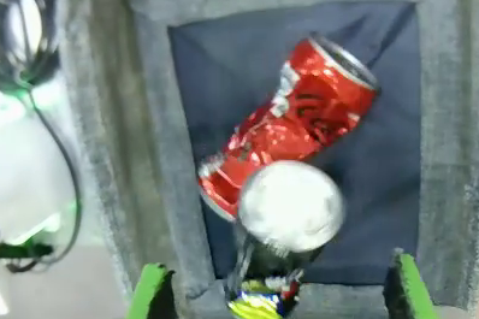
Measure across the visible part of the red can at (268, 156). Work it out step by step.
Actual size ≈ 13.3 cm
Opposite edges: (221, 215), (351, 55)
Size in the image = √((351 - 221)² + (215 - 55)²) = 206 px
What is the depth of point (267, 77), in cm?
28.0
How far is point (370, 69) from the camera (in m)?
0.261
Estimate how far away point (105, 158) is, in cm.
25.3
